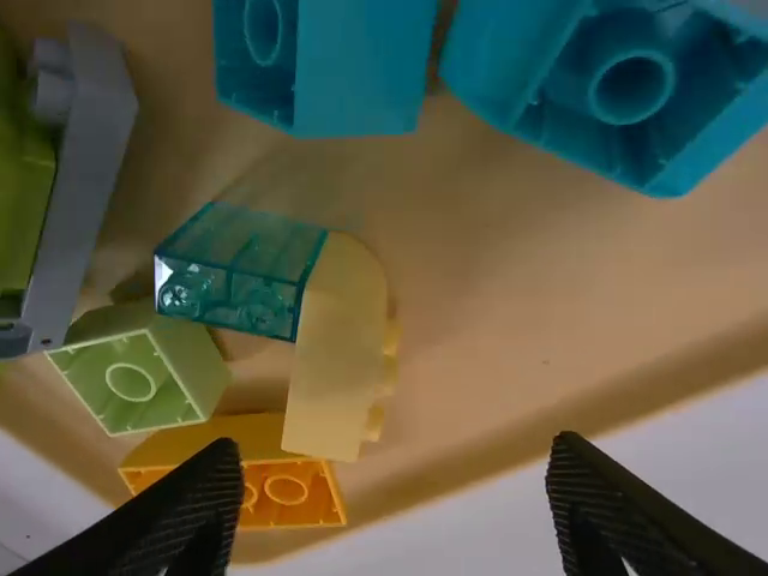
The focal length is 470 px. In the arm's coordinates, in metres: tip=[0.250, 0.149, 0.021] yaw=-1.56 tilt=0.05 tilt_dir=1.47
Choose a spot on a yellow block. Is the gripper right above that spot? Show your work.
Yellow block: pixel (345, 366)
Where the gripper would land: (404, 340)
Offset right in the image ≈ -0.012 m
Offset up in the image ≈ 0.012 m, after correcting for the viewing angle (in raw pixels, the point is below the landing spot)
Image right, in the arm's axes = (cos(yaw), sin(yaw)) = (cos(-1.56), sin(-1.56)) = (0.011, -1.000)
Image up, in the arm's axes = (-sin(yaw), cos(yaw)) = (1.000, 0.011)
Move = offset right · image right + offset up · image up = -0.012 · (0.011, -1.000) + 0.012 · (1.000, 0.011) = (0.012, 0.012) m
New position = tip + move = (0.250, 0.149) + (0.012, 0.012) = (0.262, 0.161) m
Length of the move = √(0.012² + 0.012²) = 0.017 m
Lined up (within 0.02 m)? 0.017 < 0.02, so yes
